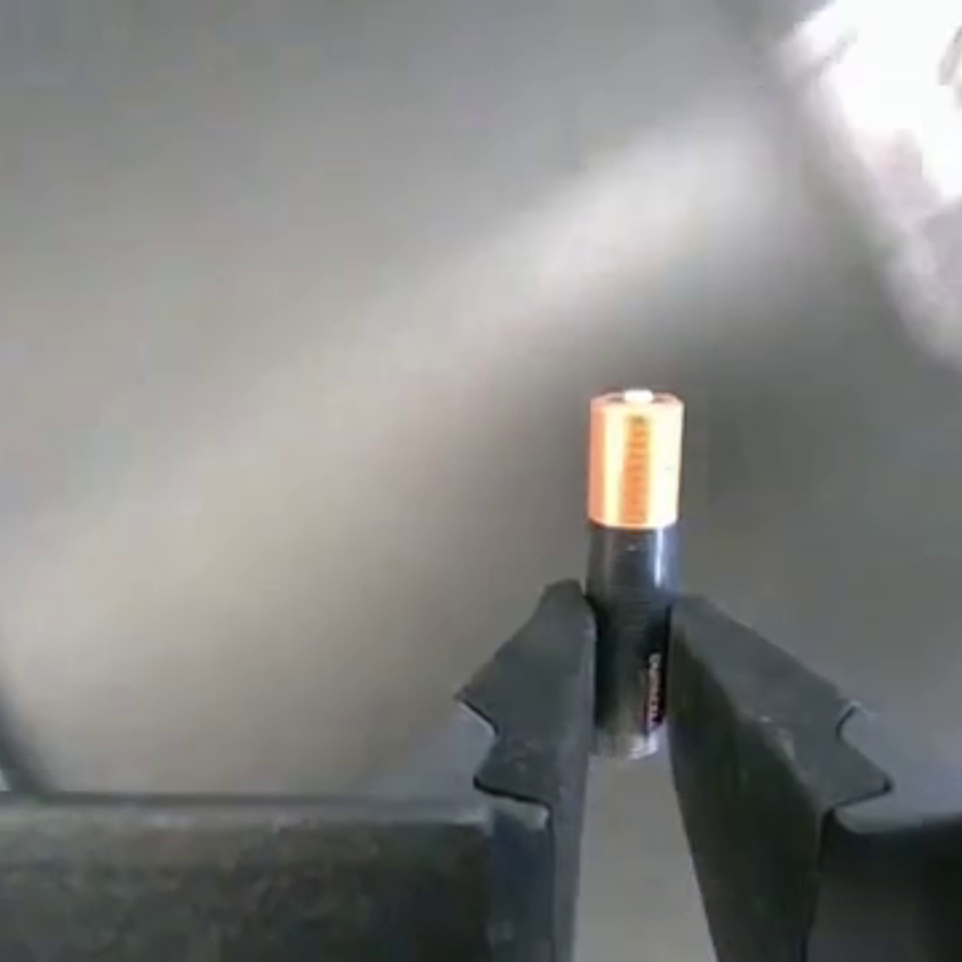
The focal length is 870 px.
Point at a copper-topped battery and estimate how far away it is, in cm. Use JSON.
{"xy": [631, 546], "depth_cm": 9.5}
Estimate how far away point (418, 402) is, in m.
0.231
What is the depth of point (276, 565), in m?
0.245
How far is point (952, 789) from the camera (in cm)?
6.1
